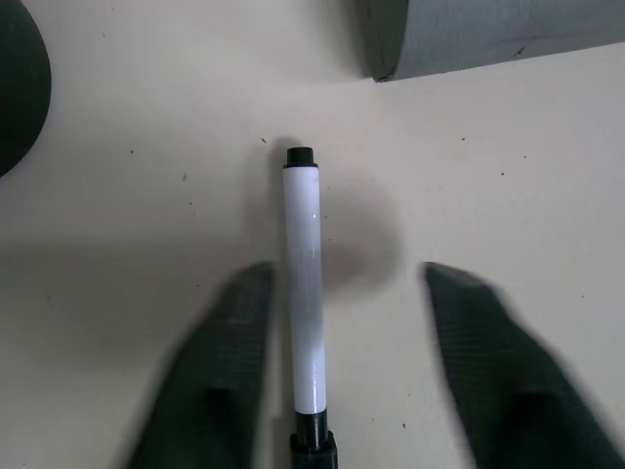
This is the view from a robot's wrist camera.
The range from the camera to the point at (x=302, y=318) is 10.2 centimeters.
The point at (x=446, y=209) lies at a distance from the point at (x=385, y=274) of about 2.6 centimeters.
Taking depth into account, the point at (x=470, y=446) and the point at (x=302, y=318) are 4.7 centimeters apart.
In the real scene, the point at (x=296, y=175) and the point at (x=19, y=95) are separated by 6.9 centimeters, point to point.
From the viewpoint of this photo, the point at (x=446, y=209) is 11.3 centimeters away.
